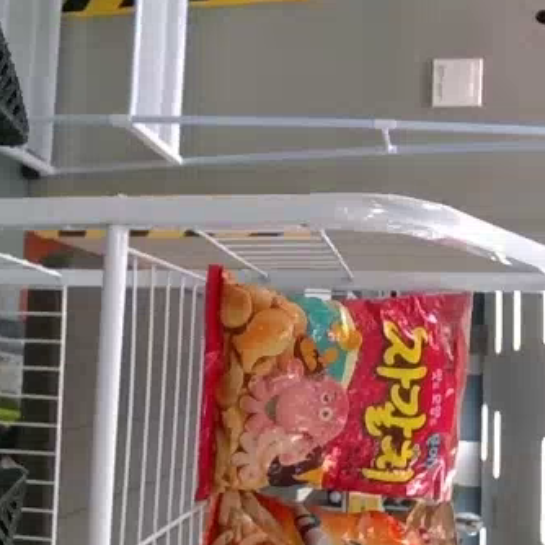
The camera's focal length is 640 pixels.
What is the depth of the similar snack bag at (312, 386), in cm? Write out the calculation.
Physical span ~ 20.4 cm
Edge pixels: (204, 382), (460, 393)
Span in the image = sqrt((460 - 204)**2 + (393 - 382)**2) = 256 px
Depth = focal length * physical span / span in the image = 640 * 20.4 / 256 = 51.0 cm
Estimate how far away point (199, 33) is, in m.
1.768
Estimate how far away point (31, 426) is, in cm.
63.3
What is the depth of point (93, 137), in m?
1.807
